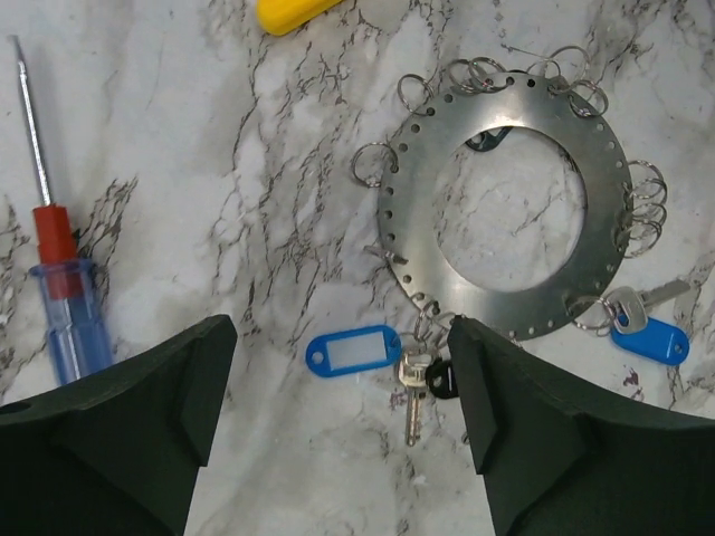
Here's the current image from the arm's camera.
The camera sees the spot at (641, 106) at a depth of 24cm.
The nearer to the camera, of the spot at (374, 139) and the spot at (55, 398), is the spot at (55, 398).
The z-distance from the camera to the spot at (237, 184) is 21cm.
The direct distance between the spot at (657, 323) and the spot at (237, 184) works out to 24cm.
Comparing how far the spot at (118, 55) and the spot at (657, 323) are from the camera, the nearer is the spot at (118, 55).
From the viewpoint of this photo, the spot at (388, 319) is 23cm away.
